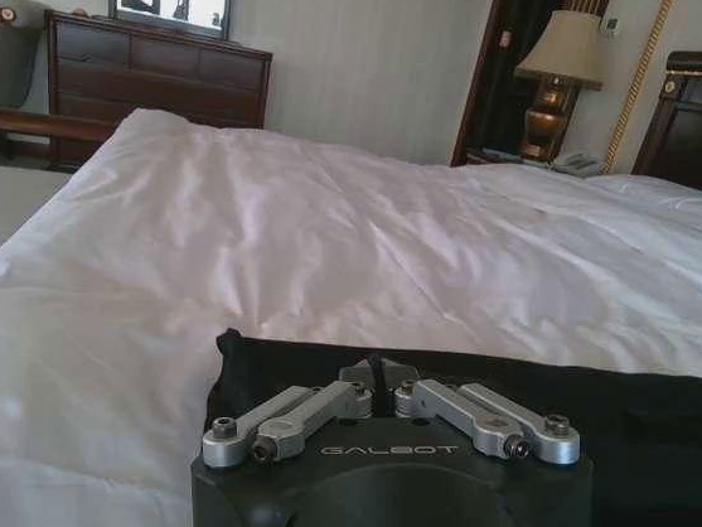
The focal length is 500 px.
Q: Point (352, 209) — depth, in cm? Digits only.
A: 88
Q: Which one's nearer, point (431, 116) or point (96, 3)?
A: point (96, 3)
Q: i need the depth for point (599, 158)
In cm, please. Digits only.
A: 241
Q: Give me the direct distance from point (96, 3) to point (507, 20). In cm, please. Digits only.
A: 266
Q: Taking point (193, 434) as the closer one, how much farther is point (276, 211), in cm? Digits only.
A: 45
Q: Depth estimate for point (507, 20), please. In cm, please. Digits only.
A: 347
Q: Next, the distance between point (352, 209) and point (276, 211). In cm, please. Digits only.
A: 16
